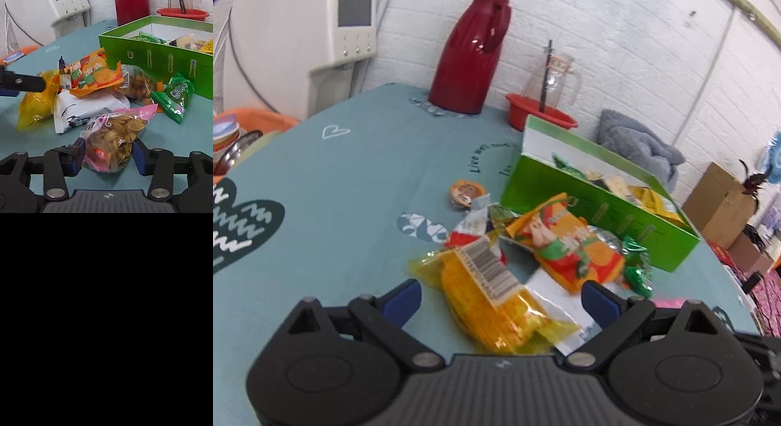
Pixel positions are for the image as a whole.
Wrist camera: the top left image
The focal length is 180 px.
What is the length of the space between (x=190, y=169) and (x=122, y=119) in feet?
0.230

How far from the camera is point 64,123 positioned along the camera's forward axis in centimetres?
22.5

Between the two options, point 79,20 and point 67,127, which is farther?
point 79,20

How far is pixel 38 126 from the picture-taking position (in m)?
0.244

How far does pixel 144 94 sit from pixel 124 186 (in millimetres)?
127

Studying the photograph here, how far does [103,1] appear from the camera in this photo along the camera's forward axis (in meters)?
0.758

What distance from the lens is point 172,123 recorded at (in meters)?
0.212

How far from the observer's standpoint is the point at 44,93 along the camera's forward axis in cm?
23.2

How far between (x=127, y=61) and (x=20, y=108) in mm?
195

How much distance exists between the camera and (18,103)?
308mm

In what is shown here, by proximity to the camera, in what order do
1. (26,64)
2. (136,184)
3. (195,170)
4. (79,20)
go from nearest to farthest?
(195,170), (136,184), (26,64), (79,20)

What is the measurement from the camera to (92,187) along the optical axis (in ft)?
0.533

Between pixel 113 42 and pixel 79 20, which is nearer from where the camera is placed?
pixel 113 42

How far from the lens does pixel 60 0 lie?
659mm

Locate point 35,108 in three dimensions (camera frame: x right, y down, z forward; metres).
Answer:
(-0.096, 0.003, 0.229)

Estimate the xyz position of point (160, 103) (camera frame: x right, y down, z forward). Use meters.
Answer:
(0.071, -0.003, 0.225)

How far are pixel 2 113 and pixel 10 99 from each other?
4.8 cm
